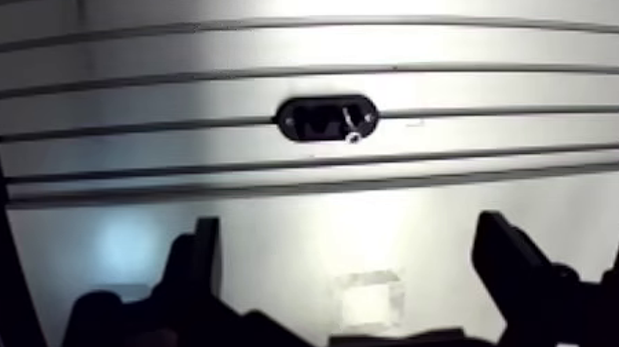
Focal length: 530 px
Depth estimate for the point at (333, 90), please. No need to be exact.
Roughly 53 cm

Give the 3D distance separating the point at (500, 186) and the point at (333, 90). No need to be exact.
Roughly 23 cm

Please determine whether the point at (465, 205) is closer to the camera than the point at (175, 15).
No

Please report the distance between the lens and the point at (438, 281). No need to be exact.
Roughly 64 cm

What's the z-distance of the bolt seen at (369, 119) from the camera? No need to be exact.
Roughly 54 cm

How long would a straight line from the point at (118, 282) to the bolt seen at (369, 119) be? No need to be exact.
Roughly 34 cm

